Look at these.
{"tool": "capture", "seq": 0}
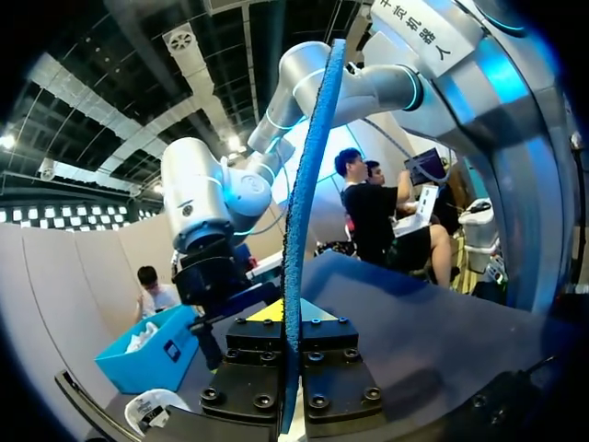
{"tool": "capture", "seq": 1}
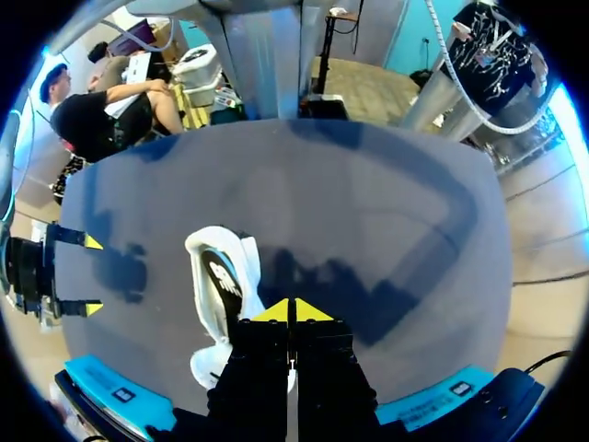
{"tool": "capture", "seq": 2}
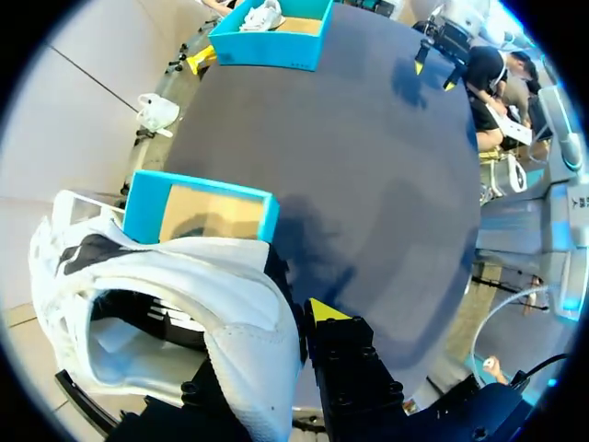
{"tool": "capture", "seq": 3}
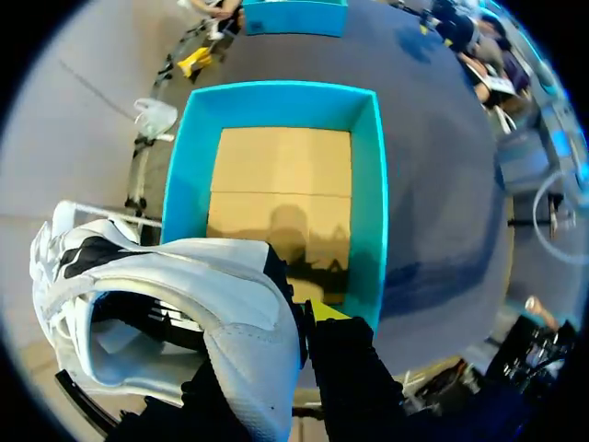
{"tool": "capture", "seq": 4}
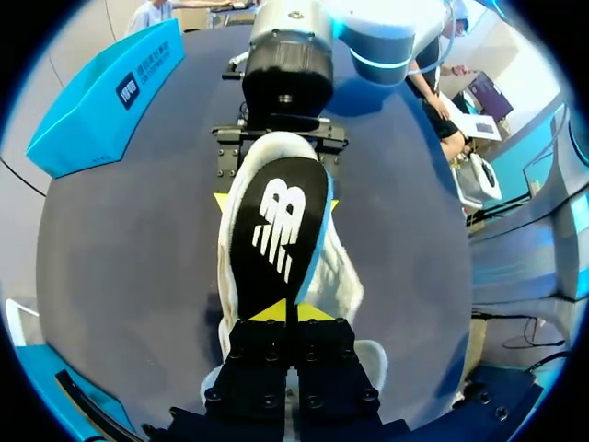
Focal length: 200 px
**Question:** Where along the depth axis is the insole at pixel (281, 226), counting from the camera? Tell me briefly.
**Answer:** About 11 cm from the camera.

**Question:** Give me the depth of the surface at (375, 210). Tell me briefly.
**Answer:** Roughly 25 cm.

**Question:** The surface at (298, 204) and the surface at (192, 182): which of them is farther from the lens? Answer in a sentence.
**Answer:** That's the surface at (192, 182).

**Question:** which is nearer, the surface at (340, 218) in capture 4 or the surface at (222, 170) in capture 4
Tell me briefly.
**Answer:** The surface at (222, 170) in capture 4.

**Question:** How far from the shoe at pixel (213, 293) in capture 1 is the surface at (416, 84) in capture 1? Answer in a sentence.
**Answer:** I get 266 cm.

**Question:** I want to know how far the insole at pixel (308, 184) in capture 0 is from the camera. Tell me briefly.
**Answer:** Close to 7 cm.

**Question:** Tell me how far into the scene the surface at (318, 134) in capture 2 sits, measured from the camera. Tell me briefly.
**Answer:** 43 cm from the camera.

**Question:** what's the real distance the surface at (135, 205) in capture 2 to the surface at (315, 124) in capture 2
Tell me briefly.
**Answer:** Around 45 cm.

